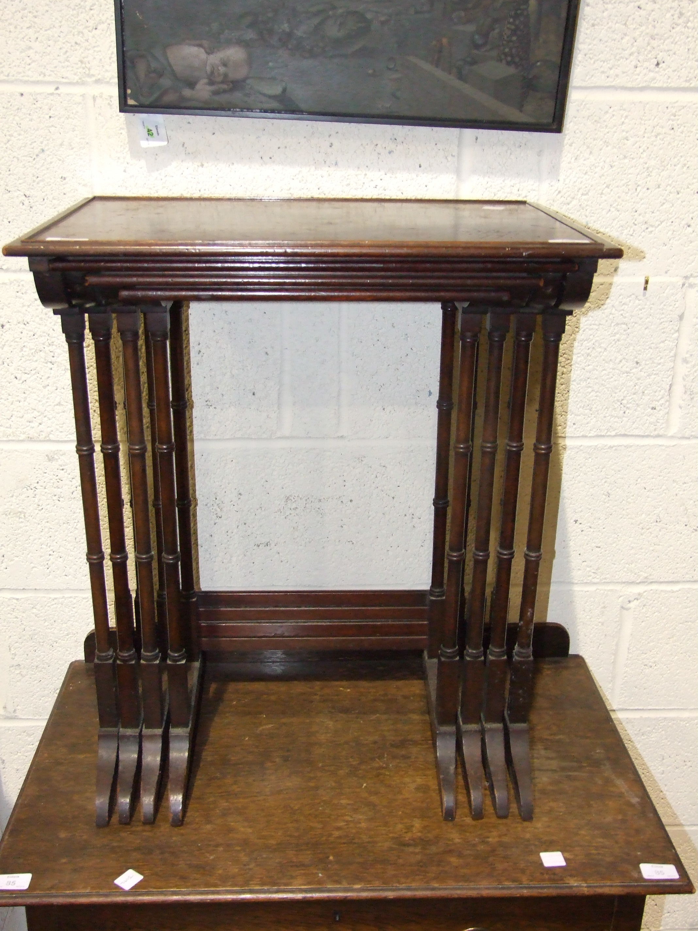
Input: Is the cinder block at column 274, row 158 bigger than the slender turned leg at column 170, row 575, or the other way around?
Output: slender turned leg
Input: So how far away from us is the table foot at column 182, row 751 in this picture in feet? Number only.
Output: 5.2
Input: Using depth, how far is the slender turned leg at column 170, row 575 from the table foot at column 182, row 751 in feet? Number only.
Output: 0.7
